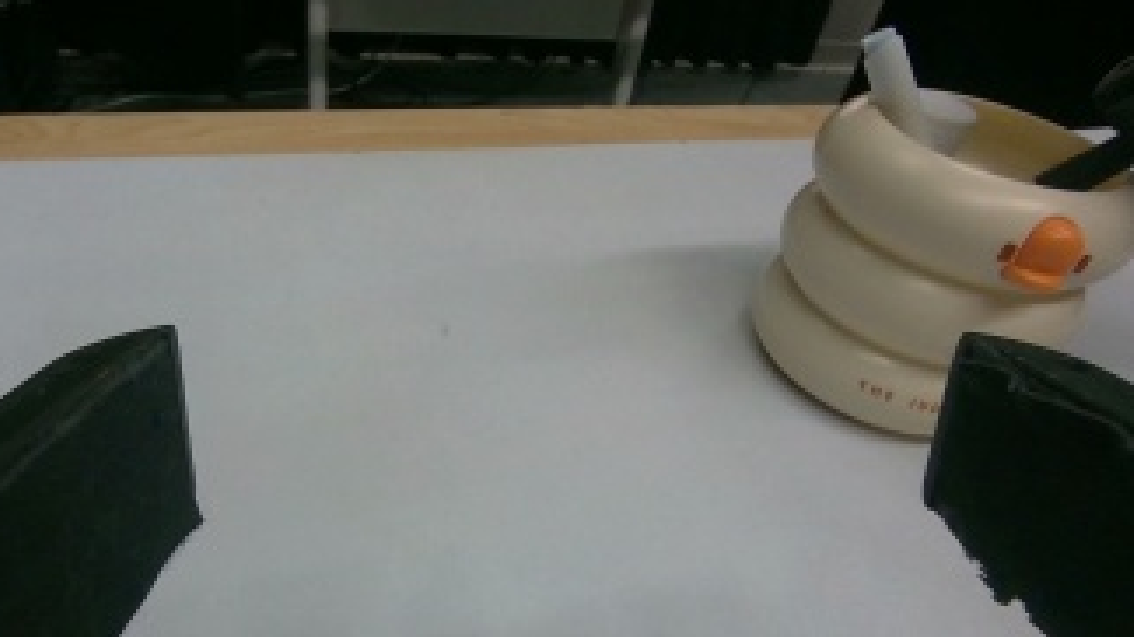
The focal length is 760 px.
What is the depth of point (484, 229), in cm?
35.0
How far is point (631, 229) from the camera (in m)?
0.368
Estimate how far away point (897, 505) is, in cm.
24.9
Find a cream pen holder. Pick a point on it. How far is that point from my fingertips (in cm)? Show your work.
Where the fingertips would meet: at (551, 380), depth: about 11.4 cm
Cream pen holder: at (936, 250), depth: about 23.0 cm
Forward = object depth - fingertip depth = 23.0 - 11.4 = 11.6 cm
Right of the fingertips: about 12.7 cm
Down from the fingertips: about -3.2 cm
Straight-line distance = sqrt(forward^2 + right^2 + down^2) = sqrt(11.6^2 + 12.7^2 + (-3.2)^2) = 17.5 cm
